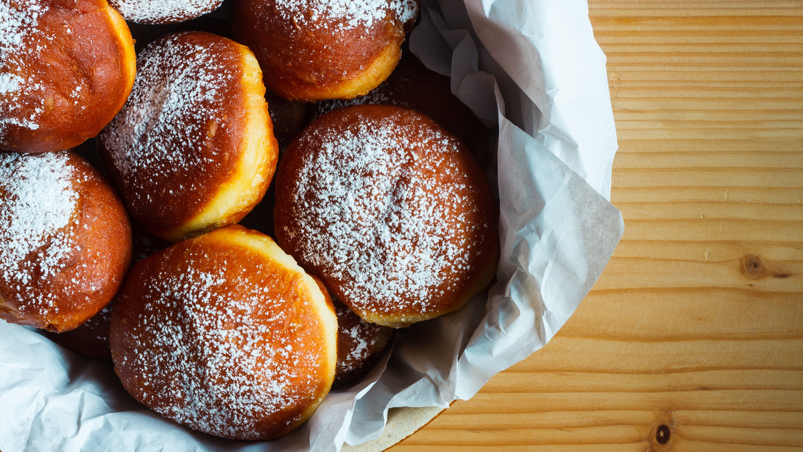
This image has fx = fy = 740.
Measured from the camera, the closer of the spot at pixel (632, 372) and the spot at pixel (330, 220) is the spot at pixel (330, 220).
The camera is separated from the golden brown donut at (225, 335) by 263 mm.
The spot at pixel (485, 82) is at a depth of 292 mm.
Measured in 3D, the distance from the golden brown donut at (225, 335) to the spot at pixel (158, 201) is 57 mm.
